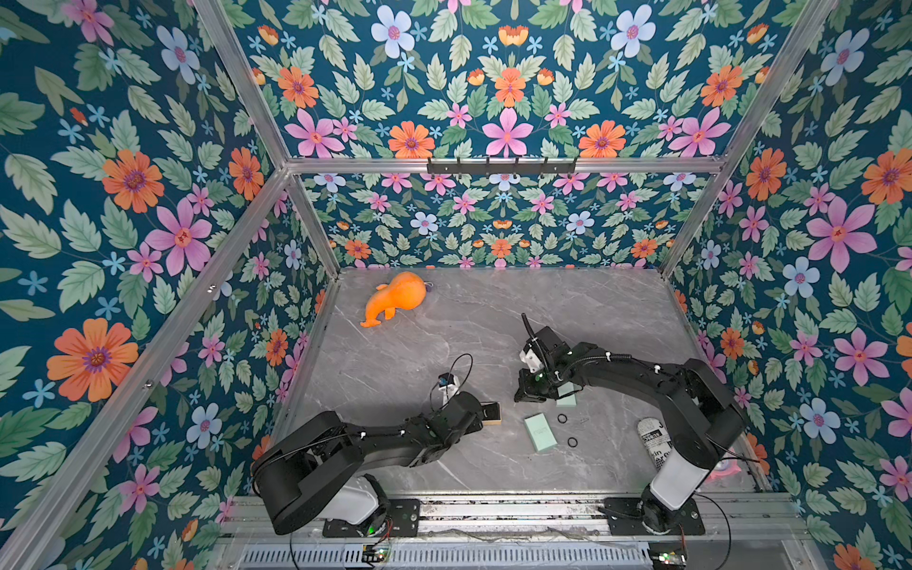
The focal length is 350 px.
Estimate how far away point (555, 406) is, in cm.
91.4
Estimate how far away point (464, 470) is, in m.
0.822
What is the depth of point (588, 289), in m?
1.176
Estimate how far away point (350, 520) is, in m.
0.614
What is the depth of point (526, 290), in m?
1.175
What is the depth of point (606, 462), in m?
0.831
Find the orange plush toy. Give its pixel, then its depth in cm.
(407, 290), 108.3 cm
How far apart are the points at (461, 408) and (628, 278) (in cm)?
81.5
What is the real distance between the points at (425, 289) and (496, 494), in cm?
61.1
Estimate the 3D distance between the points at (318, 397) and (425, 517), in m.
0.421
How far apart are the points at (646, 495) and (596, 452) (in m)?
0.179
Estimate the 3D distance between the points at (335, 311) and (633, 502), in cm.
97.1
